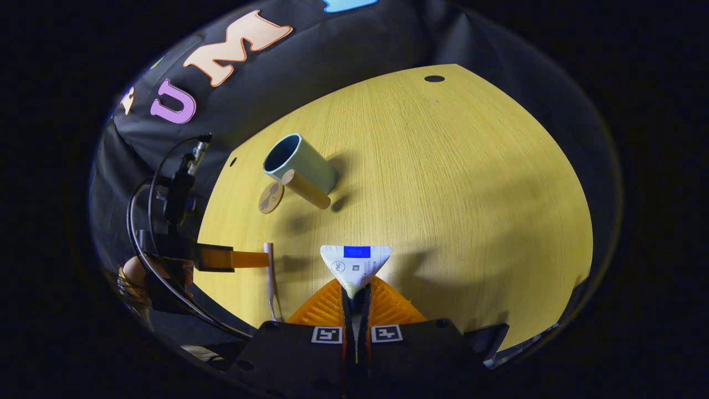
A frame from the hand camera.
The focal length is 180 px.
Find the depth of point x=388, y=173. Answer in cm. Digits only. 24.4
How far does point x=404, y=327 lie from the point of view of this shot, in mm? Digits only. 61
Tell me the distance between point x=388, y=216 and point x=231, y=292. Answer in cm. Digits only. 41.5
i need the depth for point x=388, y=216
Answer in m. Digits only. 0.217
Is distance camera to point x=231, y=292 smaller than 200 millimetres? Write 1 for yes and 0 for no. 0
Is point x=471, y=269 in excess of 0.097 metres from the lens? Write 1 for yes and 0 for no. 1
